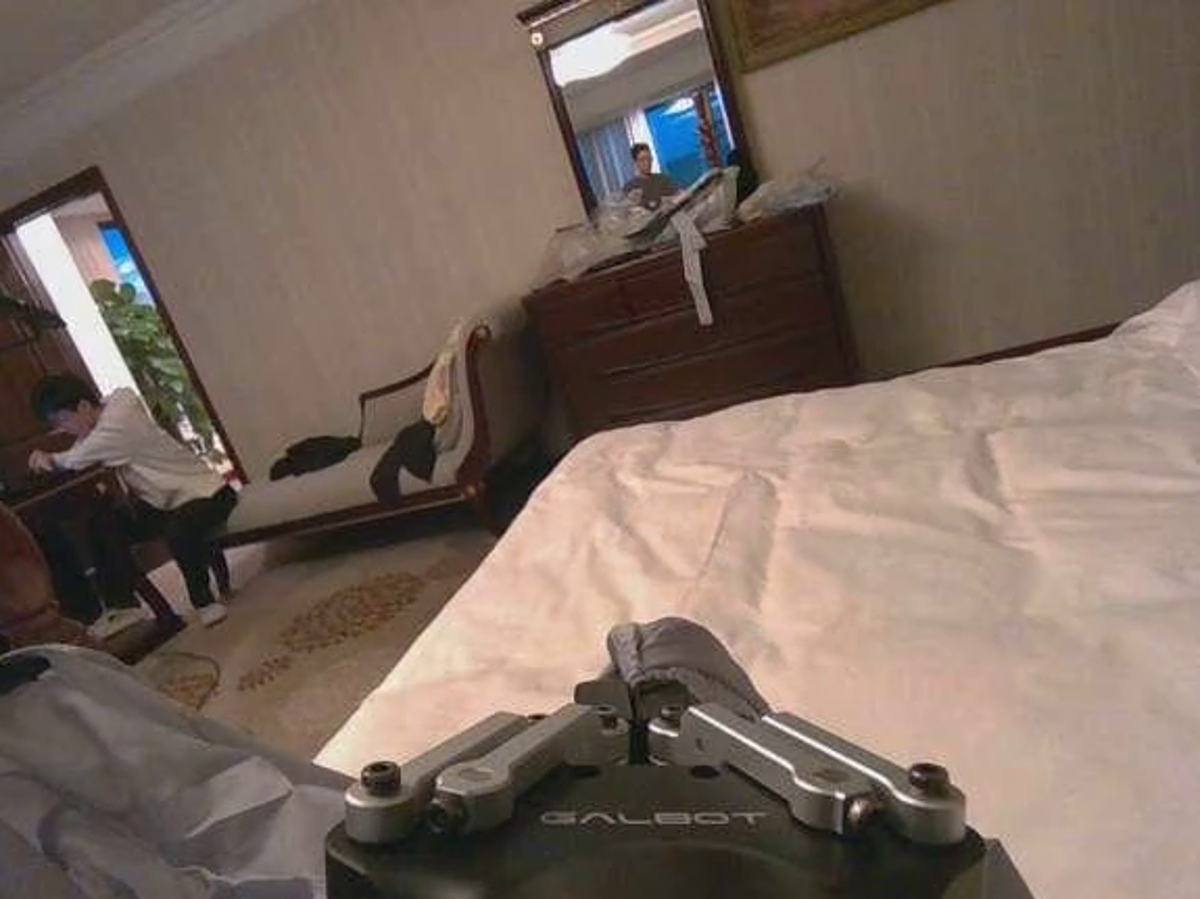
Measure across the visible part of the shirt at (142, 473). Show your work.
Actual size: about 46.9 cm
Edges: (95, 427), (177, 507)
Size in the image = sqrt((177 - 95)^2 + (507 - 427)^2) = 115 px
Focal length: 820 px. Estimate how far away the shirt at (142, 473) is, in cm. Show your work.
Distance from the camera = focal length * actual size / size in the image = 820 * 46.9 / 115 = 334.4 cm
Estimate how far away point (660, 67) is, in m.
3.200
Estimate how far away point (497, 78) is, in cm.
342.2
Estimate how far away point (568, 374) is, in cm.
332.9
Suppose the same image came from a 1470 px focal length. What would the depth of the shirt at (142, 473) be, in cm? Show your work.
Distance from the camera = focal length * actual size / size in the image = 1470 * 46.9 / 115 = 599.5 cm
